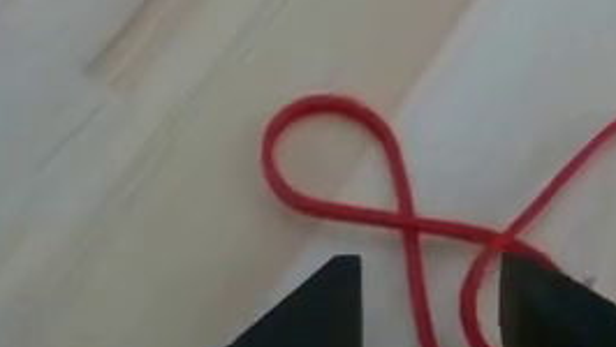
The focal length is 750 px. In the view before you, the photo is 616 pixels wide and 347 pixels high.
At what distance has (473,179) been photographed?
12.9cm

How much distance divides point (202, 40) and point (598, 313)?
0.292ft

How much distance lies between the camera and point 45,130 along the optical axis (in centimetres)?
13.4

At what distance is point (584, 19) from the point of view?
0.144 meters

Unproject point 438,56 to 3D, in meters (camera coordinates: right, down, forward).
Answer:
(0.025, -0.022, 0.140)

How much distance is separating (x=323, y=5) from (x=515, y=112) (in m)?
0.042

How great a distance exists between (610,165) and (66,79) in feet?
0.324

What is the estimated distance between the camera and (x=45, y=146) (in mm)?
133

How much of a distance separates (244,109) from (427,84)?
1.33 inches

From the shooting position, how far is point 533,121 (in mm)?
134

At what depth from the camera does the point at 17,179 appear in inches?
5.12

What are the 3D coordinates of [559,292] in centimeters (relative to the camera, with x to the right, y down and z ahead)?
(3.1, 1.4, 8.9)

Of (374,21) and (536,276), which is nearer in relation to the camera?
(536,276)

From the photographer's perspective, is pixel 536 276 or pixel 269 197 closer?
pixel 536 276

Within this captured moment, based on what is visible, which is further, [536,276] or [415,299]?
[415,299]

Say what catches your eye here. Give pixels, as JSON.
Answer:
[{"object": "band", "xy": [415, 269]}]

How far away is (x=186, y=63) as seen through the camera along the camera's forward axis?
140mm

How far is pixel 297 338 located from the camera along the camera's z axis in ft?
0.256
